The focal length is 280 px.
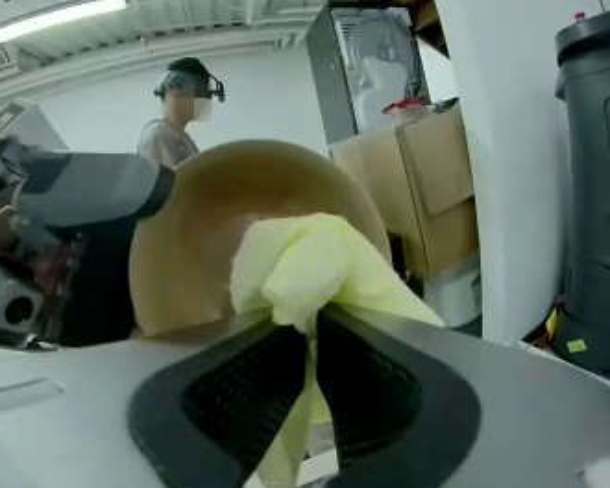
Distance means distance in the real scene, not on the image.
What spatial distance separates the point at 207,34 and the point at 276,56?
34.58 inches

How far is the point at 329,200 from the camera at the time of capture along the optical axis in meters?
0.143

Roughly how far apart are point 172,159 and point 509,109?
3.603ft

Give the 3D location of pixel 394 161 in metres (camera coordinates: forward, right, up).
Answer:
(0.740, 0.256, 0.226)

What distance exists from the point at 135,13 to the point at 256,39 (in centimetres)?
135.6

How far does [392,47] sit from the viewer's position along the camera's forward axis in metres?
1.294

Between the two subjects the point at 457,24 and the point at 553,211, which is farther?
the point at 553,211

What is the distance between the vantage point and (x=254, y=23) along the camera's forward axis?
220.6 centimetres

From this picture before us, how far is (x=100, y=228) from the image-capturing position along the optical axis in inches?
4.28

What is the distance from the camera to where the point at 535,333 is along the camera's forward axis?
2.677 feet

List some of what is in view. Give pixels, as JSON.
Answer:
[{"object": "bunched cloth", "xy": [313, 265]}]

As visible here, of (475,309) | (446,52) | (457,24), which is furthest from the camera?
(446,52)

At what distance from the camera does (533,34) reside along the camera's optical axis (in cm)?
56.3

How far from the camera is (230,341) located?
85 millimetres

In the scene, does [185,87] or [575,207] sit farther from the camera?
[185,87]

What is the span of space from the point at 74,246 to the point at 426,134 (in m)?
0.755

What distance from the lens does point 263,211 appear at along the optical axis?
0.150 metres

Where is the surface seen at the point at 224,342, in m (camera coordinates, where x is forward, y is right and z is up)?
(0.084, -0.024, -0.030)
